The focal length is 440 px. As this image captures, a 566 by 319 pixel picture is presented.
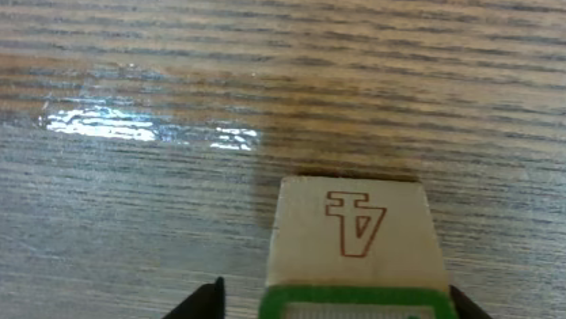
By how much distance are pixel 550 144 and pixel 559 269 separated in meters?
0.036

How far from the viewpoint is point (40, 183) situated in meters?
0.116

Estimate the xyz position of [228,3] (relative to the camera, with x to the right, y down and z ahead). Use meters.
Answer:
(-0.010, -0.029, 0.081)

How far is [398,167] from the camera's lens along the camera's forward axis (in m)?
0.093

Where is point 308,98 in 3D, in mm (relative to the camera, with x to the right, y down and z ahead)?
(5, -12, 88)

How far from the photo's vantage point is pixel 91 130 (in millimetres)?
104

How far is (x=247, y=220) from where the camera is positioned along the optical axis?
0.360 feet

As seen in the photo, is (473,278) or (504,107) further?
(473,278)

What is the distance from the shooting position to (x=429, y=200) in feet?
0.315

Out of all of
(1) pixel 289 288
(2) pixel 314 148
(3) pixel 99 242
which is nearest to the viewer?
(1) pixel 289 288

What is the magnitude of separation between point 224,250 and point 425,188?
0.054 meters

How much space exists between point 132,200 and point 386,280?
0.068 m

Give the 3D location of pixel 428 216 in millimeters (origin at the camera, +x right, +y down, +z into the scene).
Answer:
(29, 11, 87)

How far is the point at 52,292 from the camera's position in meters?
0.141

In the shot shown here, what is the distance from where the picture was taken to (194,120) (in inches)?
3.80

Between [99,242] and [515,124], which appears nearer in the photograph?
[515,124]

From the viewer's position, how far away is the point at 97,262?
0.424ft

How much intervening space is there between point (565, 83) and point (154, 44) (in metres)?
0.079

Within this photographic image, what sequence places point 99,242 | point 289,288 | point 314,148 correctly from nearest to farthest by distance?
point 289,288 < point 314,148 < point 99,242

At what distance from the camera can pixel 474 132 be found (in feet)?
0.279

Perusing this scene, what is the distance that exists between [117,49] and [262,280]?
68mm
